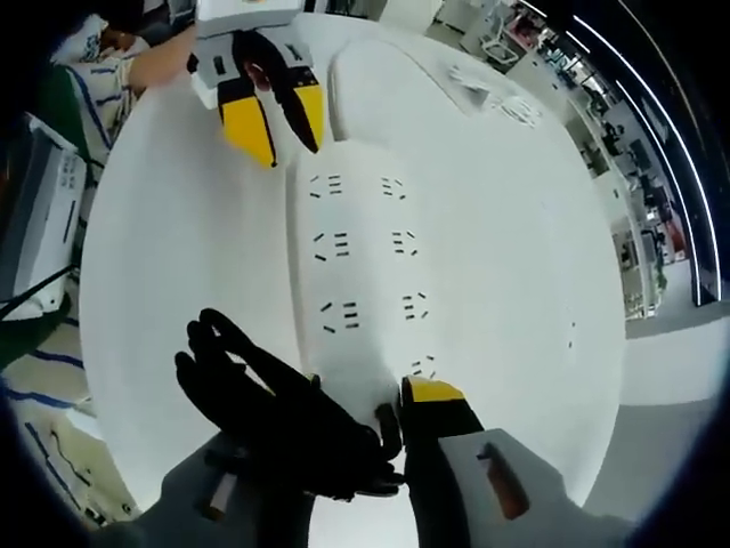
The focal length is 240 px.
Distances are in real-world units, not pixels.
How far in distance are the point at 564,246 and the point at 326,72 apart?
1.548 ft

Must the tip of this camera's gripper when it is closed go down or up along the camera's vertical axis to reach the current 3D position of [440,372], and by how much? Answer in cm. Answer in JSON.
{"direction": "down", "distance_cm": 3.4}

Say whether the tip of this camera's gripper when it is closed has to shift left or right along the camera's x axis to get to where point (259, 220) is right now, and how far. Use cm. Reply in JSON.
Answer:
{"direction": "left", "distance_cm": 9.2}

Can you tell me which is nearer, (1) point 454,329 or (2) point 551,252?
(1) point 454,329

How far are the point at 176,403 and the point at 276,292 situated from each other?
125 millimetres

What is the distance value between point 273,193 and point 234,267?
0.222 feet

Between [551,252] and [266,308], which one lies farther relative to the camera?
[551,252]

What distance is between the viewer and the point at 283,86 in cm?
12.3

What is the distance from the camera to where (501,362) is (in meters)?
0.220

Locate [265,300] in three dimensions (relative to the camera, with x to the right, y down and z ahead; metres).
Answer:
(-0.070, 0.020, 0.163)

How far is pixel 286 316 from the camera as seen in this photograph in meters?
0.165

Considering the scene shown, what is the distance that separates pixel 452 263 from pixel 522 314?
0.419 feet

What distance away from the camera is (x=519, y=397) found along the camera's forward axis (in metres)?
0.221

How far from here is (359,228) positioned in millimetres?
171

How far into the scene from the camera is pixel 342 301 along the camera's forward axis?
6.12 inches

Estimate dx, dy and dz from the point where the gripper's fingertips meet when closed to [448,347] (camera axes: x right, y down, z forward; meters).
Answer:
(0.067, 0.013, 0.074)

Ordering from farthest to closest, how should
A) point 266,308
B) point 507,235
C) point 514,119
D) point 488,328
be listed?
point 514,119 → point 507,235 → point 488,328 → point 266,308

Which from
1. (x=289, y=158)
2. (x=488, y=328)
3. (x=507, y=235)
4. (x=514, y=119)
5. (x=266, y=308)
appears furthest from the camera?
(x=514, y=119)

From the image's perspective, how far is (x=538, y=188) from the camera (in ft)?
1.053

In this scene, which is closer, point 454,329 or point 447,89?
point 454,329

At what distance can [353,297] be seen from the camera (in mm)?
156

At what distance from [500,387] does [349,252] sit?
22.0 cm

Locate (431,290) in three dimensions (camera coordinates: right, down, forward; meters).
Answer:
(0.061, 0.016, 0.207)

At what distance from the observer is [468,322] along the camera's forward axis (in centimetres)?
21.4

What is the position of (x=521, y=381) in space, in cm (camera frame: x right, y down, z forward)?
(19.5, 13.5, 22.6)

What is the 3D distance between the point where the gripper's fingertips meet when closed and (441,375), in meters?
0.095

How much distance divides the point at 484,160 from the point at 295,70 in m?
0.271
